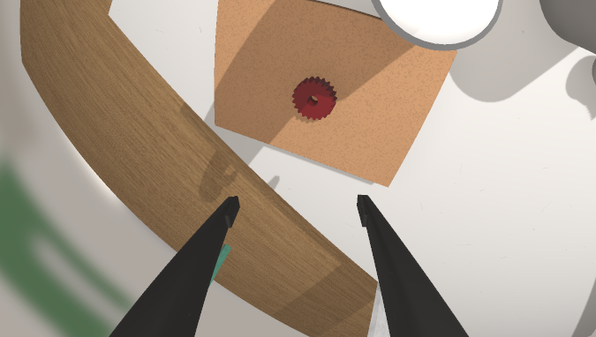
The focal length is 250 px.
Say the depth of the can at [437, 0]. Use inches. 3.2
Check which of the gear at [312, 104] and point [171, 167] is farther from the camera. point [171, 167]
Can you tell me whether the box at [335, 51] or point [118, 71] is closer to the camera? box at [335, 51]
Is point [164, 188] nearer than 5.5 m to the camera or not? yes
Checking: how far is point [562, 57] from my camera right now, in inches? 5.0
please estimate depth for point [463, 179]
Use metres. 0.258
